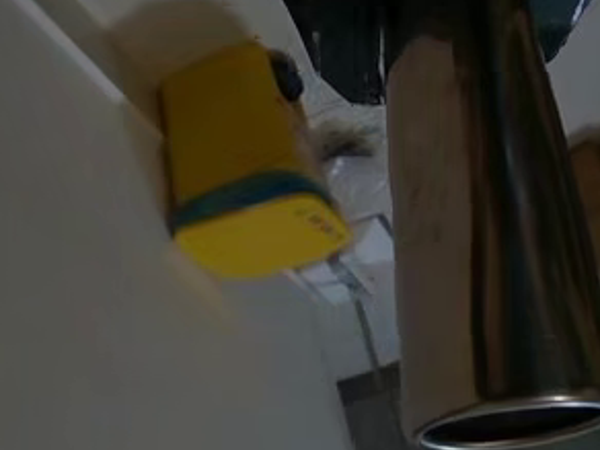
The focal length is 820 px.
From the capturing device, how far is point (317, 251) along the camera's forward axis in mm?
1062

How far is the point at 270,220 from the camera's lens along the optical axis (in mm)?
963

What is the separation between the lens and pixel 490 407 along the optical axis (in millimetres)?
65

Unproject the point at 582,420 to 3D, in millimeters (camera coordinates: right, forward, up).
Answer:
(25, 71, -17)

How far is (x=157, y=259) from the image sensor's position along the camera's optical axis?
36.42 inches

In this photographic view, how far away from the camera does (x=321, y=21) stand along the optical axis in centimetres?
7.8

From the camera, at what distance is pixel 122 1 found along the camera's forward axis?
0.94 meters

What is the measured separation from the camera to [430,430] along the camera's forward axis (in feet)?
0.24

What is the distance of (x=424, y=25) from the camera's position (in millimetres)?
70

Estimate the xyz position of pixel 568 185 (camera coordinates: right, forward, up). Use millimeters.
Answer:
(22, 66, 3)

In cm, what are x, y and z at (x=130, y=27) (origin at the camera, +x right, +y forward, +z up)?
(-20.2, 97.5, 23.8)

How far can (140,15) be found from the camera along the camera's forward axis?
0.96 metres
